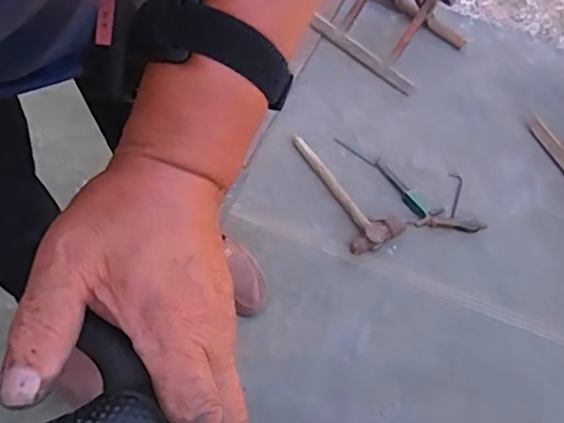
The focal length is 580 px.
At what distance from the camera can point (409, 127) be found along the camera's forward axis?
137.4 centimetres

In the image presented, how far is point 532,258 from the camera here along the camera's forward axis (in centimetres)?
118.1

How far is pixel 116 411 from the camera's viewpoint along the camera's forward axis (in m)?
0.245

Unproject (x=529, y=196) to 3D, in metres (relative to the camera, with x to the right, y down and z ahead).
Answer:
(0.545, -0.030, 1.269)

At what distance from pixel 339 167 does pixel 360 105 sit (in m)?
0.196

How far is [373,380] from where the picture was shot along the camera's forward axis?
1.055 m

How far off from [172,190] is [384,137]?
1.139 metres

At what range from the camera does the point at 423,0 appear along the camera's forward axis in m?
1.333

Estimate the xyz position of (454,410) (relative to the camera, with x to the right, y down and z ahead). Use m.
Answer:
(0.304, 0.352, 1.016)

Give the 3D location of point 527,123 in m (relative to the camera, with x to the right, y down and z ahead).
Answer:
(0.588, -0.210, 1.388)

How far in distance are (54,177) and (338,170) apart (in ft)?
2.259

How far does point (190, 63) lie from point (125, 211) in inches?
2.90

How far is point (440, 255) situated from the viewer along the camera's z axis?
1179 millimetres

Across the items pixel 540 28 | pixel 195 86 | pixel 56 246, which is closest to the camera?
pixel 56 246

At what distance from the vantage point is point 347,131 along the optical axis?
1.343 m

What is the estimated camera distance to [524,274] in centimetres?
115.8

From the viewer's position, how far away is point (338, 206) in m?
1.235

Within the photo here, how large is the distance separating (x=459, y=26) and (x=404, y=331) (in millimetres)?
914

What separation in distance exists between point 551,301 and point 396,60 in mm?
670

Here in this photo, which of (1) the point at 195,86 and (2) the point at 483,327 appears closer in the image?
(1) the point at 195,86

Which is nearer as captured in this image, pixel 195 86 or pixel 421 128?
pixel 195 86

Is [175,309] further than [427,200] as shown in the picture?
No

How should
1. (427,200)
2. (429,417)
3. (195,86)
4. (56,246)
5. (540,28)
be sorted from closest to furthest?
(56,246) < (195,86) < (429,417) < (427,200) < (540,28)
